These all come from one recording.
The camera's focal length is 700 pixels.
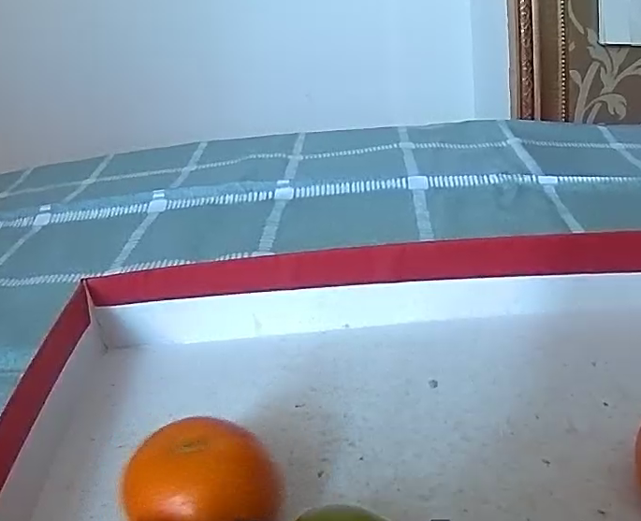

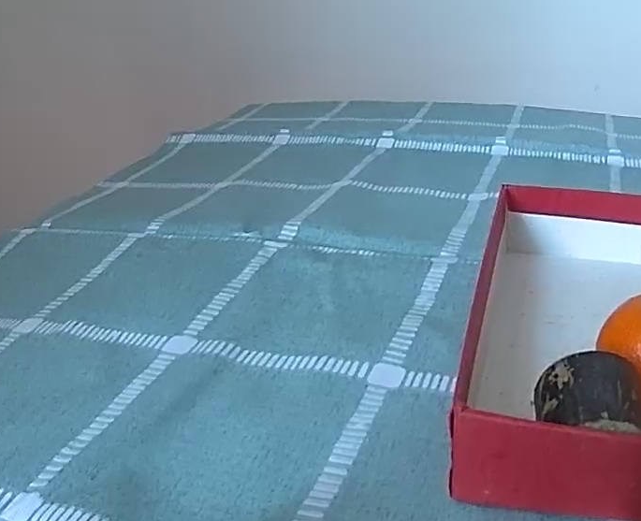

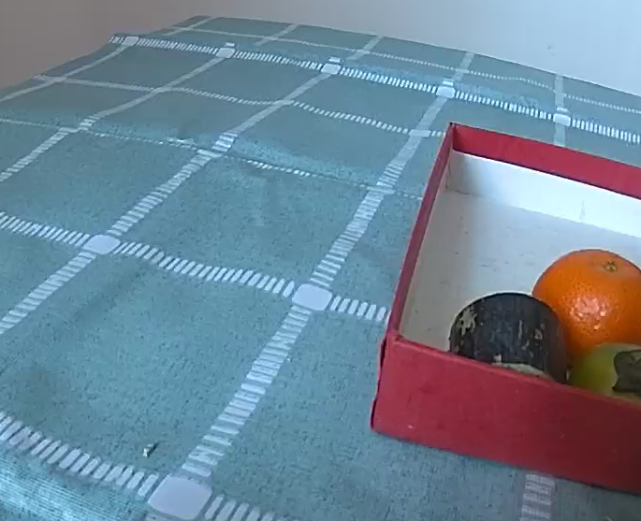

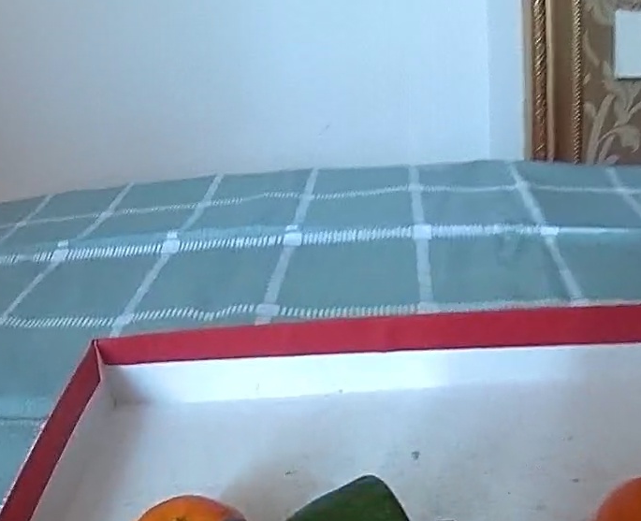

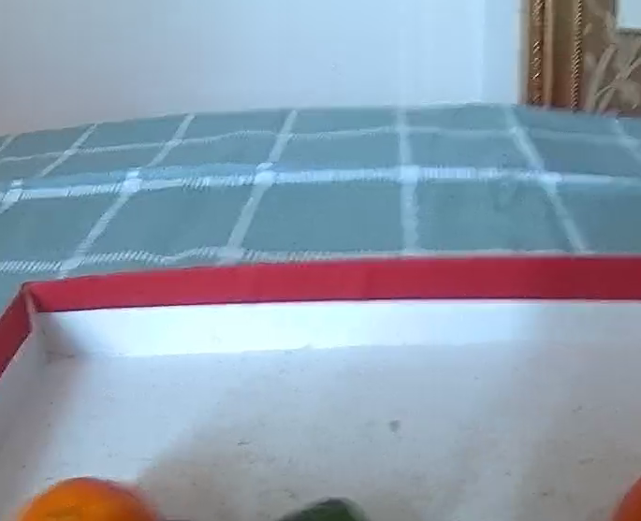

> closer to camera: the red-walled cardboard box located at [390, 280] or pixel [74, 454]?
pixel [74, 454]
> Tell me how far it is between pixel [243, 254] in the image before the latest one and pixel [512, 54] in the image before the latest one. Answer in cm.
51.0
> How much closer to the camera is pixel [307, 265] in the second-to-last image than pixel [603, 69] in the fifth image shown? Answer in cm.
33.3
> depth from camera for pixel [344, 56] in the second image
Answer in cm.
86.4
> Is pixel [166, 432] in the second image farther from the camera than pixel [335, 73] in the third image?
no
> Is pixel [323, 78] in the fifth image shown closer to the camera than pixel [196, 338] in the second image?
no
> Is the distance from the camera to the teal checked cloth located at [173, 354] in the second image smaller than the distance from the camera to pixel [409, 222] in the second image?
yes
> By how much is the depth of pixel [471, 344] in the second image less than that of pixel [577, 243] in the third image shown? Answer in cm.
9.6
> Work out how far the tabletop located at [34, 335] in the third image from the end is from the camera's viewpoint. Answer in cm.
21.7
